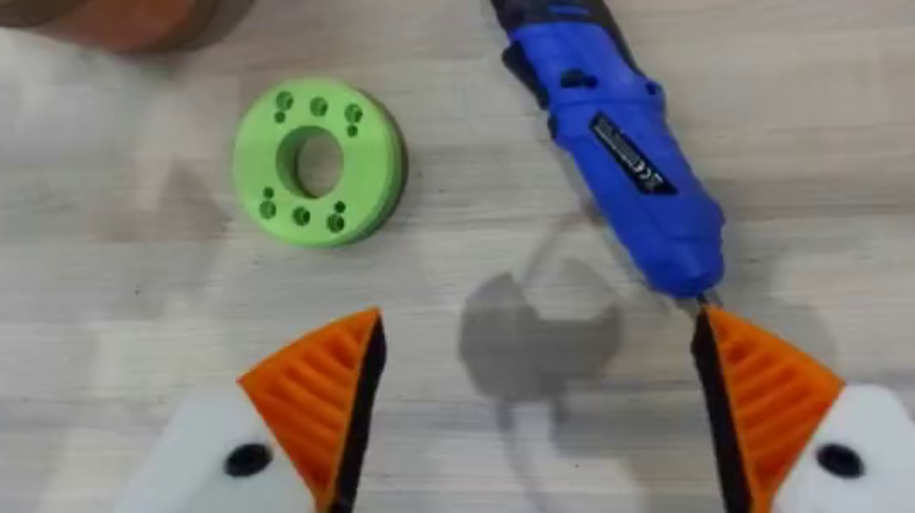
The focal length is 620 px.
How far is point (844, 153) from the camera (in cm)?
31.2
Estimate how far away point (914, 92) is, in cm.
30.6
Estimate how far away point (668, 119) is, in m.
0.32
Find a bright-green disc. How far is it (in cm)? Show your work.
Location: (310, 107)
Edges: (234, 162), (404, 162)
Size in pixels = 404 - 234 = 170 px
Real size ≈ 9.0 cm
Distance = focal length × real size / size in pixels = 620 × 9.0 / 170 = 32.8 cm
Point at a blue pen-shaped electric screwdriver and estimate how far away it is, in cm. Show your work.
Location: (566, 56)
Edges: (576, 160), (664, 103)
Size in pixels = √((664 - 576)² + (160 - 103)²) = 105 px
Real size ≈ 4.7 cm
Distance = focal length × real size / size in pixels = 620 × 4.7 / 105 = 27.8 cm
